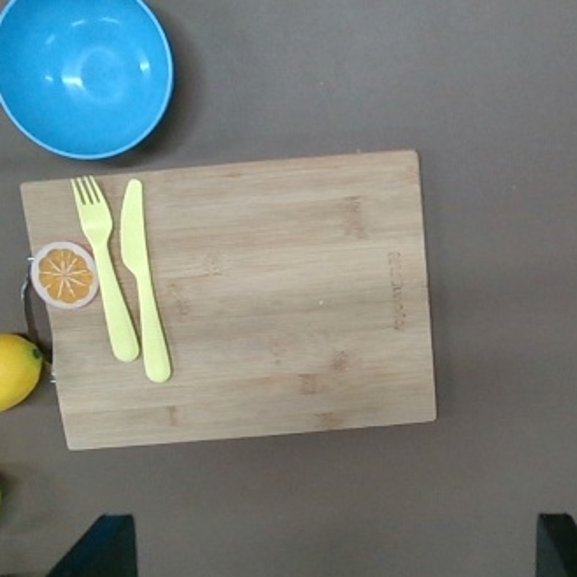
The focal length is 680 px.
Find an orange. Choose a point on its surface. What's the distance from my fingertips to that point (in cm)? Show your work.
Where the fingertips would meet: pixel (338, 529), depth ≈ 16.4 cm
Orange: pixel (65, 281), depth ≈ 56.6 cm
Ahead = object depth - fingertip depth = 56.6 - 16.4 = 40.2 cm
Right of the fingertips ≈ -25.3 cm
Down from the fingertips ≈ -5.5 cm
Total distance = √(ahead² + right² + down²) = √(40.2² + (-25.3)² + (-5.5)²) = 47.8 cm
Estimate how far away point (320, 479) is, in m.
0.62
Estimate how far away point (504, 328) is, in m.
0.60
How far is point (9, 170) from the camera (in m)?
0.57
